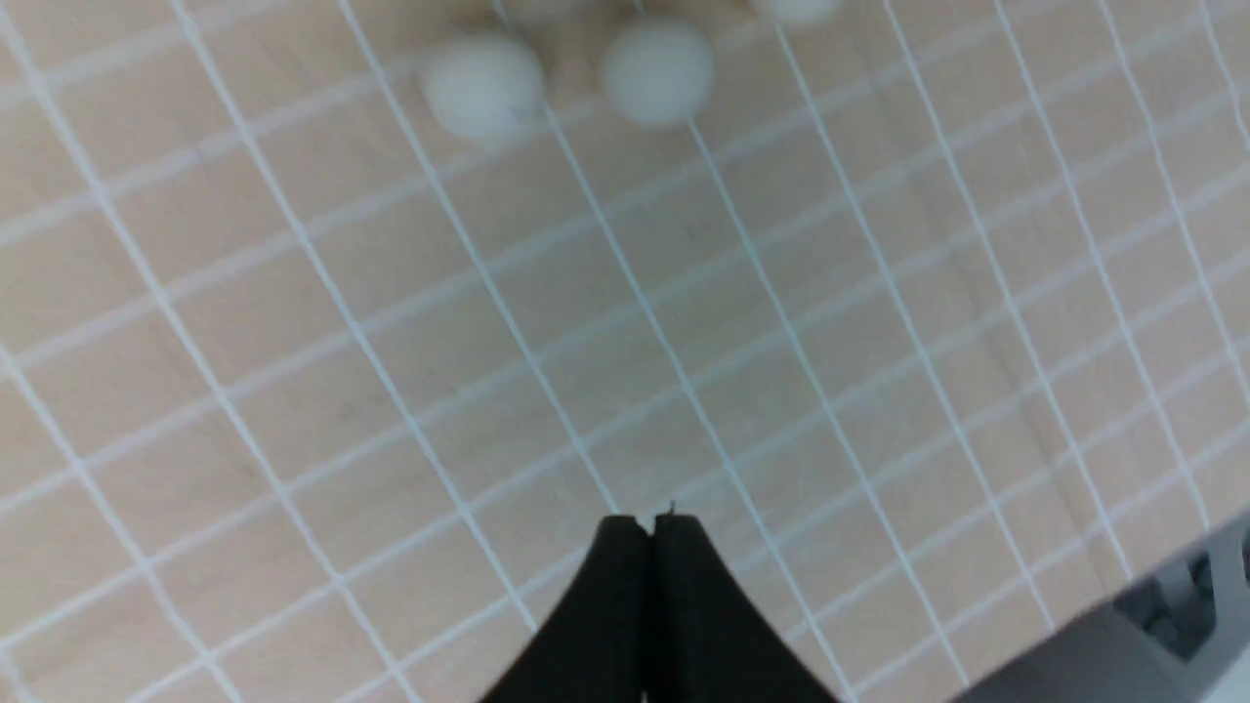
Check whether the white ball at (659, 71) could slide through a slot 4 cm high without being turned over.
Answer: Yes.
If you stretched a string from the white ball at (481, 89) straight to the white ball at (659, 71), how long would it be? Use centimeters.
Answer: 6.4
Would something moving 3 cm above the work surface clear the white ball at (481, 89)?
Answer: Yes.
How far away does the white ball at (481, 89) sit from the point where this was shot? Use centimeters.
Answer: 29.1
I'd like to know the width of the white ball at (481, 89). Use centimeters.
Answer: 3.9
